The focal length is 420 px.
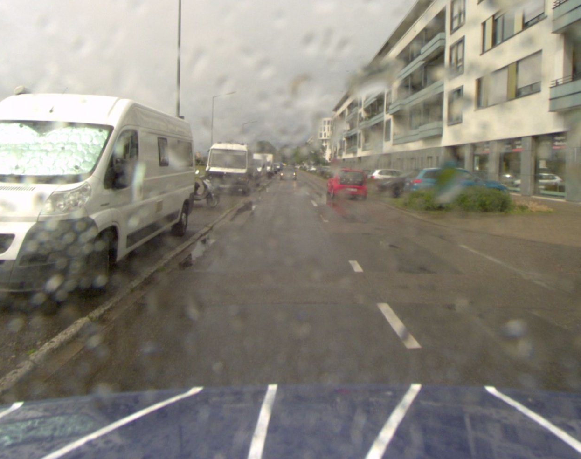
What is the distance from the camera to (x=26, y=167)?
455 cm

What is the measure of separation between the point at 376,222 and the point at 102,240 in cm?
906

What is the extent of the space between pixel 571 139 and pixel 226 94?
30999 millimetres

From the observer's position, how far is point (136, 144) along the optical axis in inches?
222

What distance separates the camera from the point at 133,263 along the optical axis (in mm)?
6137

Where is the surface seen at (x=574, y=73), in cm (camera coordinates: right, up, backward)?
(1267, 702, -1881)

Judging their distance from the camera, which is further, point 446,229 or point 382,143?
point 382,143

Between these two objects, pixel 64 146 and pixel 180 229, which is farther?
pixel 180 229

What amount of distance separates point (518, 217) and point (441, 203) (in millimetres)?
2385

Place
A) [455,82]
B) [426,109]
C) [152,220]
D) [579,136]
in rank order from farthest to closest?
[426,109], [455,82], [579,136], [152,220]

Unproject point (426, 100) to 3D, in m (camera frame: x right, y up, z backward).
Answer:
(12.58, 12.00, -38.72)

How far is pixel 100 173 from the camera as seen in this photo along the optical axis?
4.69m

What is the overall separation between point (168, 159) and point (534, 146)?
807 inches

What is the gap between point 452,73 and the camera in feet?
104

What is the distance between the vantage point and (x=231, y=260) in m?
7.48

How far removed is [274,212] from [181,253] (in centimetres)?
708

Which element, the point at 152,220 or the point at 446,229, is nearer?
the point at 152,220

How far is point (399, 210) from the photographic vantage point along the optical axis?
1666 cm

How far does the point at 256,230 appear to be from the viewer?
10720 millimetres

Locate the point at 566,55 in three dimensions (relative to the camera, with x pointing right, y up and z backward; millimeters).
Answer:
(12266, 7797, -18614)

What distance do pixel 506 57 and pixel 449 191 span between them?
13.1 metres

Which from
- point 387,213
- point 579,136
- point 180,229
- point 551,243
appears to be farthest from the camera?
point 579,136

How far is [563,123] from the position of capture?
62.7 feet
